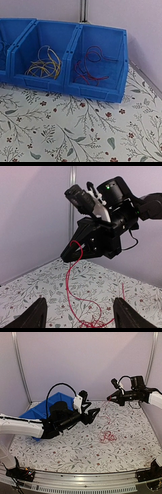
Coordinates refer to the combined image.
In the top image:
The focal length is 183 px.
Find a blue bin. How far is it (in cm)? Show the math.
Location: (97, 88)
Edges: (67, 58), (127, 67)
Size in pixels = √((127 - 67)² + (67 - 58)²) = 61 px
Real size ≈ 14.9 cm
Depth = focal length · real size / size in pixels = 183 · 14.9 / 61 = 44.7 cm
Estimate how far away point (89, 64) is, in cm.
59.6
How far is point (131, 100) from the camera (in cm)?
48.8
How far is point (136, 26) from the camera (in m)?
0.543
